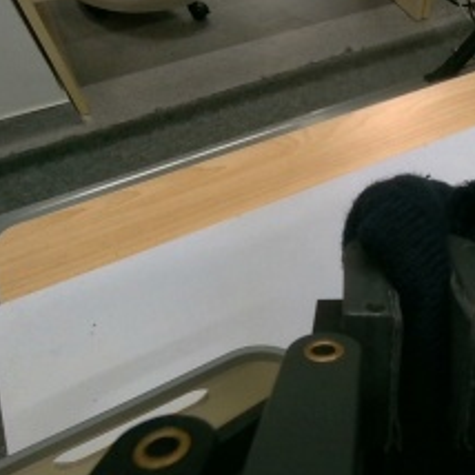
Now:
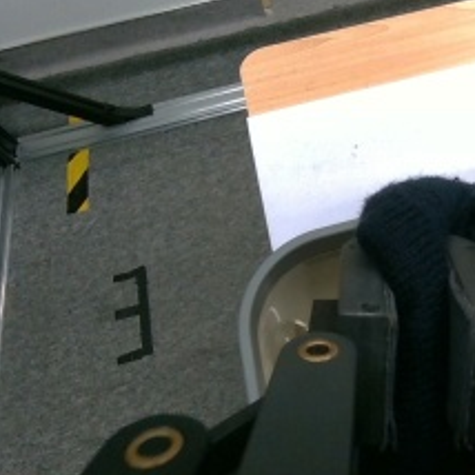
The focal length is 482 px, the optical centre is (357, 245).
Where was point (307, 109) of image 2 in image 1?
[49, 293]
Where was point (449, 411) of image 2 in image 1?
on the gripper
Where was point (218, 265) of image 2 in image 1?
hidden
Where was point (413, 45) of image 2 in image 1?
[162, 208]
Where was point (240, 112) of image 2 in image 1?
hidden
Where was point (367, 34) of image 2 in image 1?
[119, 201]
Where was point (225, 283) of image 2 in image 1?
hidden
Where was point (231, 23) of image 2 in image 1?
[47, 134]
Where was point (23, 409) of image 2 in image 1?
out of view
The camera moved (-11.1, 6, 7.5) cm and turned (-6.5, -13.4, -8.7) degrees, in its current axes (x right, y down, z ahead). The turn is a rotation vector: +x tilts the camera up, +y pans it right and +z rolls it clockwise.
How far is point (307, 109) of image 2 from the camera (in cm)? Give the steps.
Match in image 1: (49, 293)
Lens distortion: small
Corrected for the turn = (49, 293) rotated by (6.5, 13.4, 8.7) degrees = (190, 202)
Parallax in x = 190 - 307 = -117 px
Pixels from centre = 190 - 357 = -167 px
Depth = (focal length * move right - pixels from centre * move ahead) / parallax = (482 * (-11.1) - (-167) * 7.5) / (-117) = (-5350.2 - (-1252.5)) / (-117) = -4097.7 / (-117) = 35.0 cm
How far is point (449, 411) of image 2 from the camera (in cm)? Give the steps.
Match in image 1: it moves with the camera, so can't triangulate
Depth by eye ~ 8.7 cm
